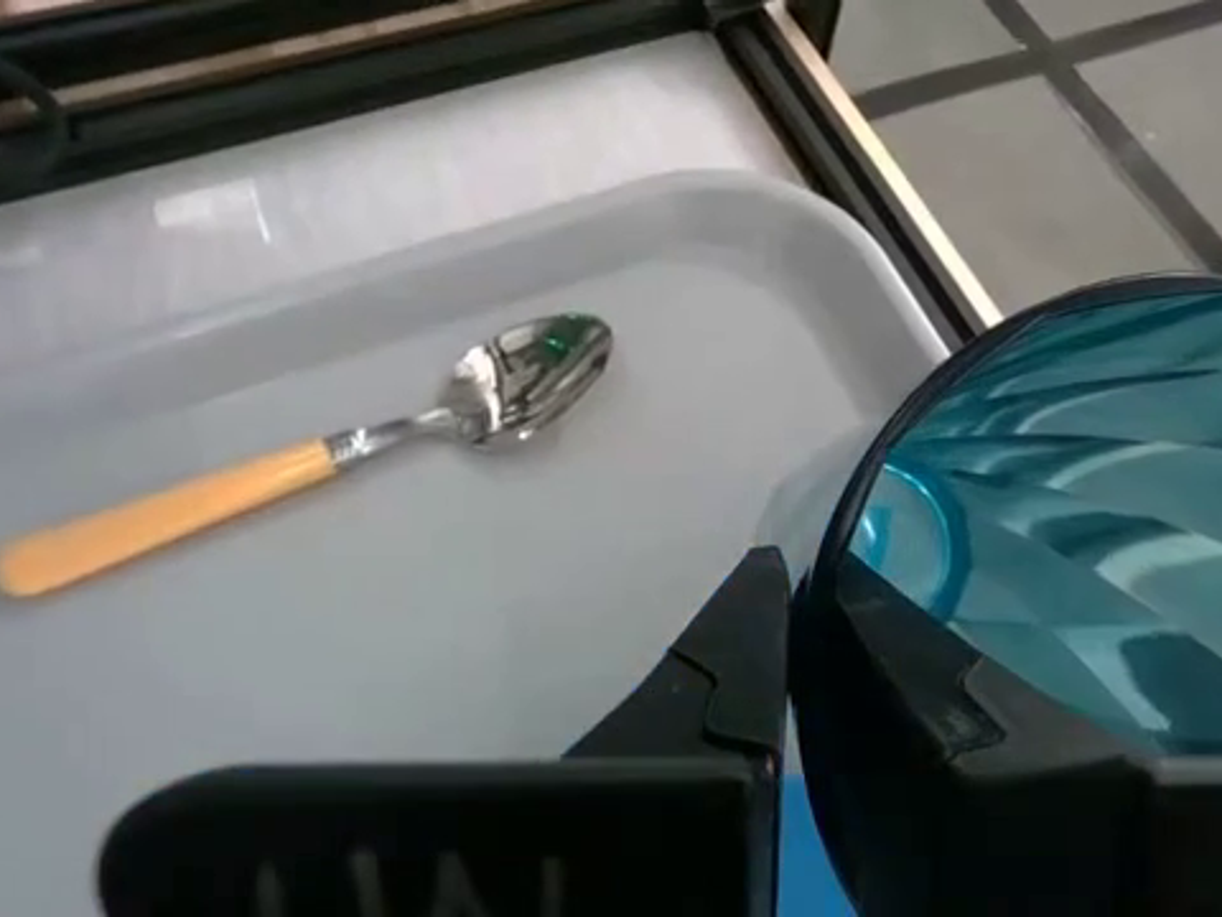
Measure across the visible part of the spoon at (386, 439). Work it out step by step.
Physical span ≈ 18.8 cm
Edge pixels: (21, 595), (609, 345)
Apparent span = sqrt((609 - 21)^2 + (595 - 345)^2) = 639 px
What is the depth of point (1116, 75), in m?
1.619
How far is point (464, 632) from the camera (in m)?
0.254
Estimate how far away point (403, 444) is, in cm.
27.7
